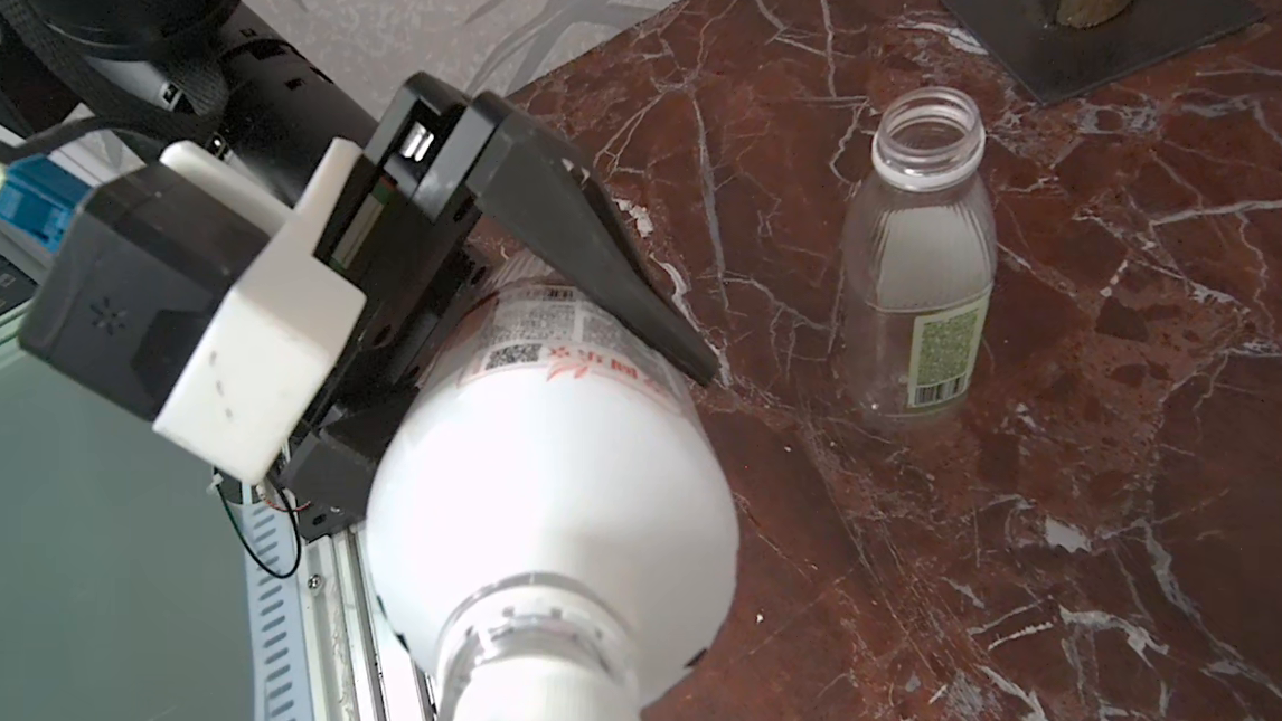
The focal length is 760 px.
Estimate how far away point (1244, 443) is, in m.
0.381
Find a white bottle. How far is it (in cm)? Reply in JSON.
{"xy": [549, 510], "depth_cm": 13.5}
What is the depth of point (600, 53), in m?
0.718
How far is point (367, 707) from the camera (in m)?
0.465
